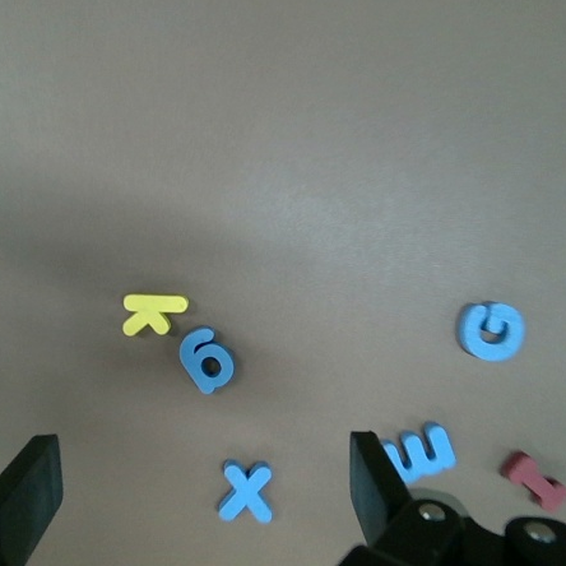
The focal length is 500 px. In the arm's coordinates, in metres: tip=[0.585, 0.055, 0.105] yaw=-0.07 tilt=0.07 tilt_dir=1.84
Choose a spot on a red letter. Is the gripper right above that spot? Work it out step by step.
Red letter: at (532, 479)
Going straight down, the gripper lands at: (220, 366)
Error right in the picture ~ 0.167 m
Error up in the picture ~ -0.063 m
Picture right, in the arm's axes = (cos(yaw), sin(yaw)) = (cos(-0.07), sin(-0.07)) = (0.998, -0.070)
Picture up, in the arm's axes = (-sin(yaw), cos(yaw)) = (0.070, 0.998)
Move = error right * picture right + error up * picture up = 0.167 * (0.998, -0.070) + (-0.063) * (0.070, 0.998) = (0.162, -0.075) m
Target = tip + move = (0.585, 0.055) + (0.162, -0.075) = (0.747, -0.020) m
Distance to move = sqrt(0.162**2 + (-0.075)**2) = 0.179 m
Lined up (within 0.02 m)? 0.179 >= 0.02, so no
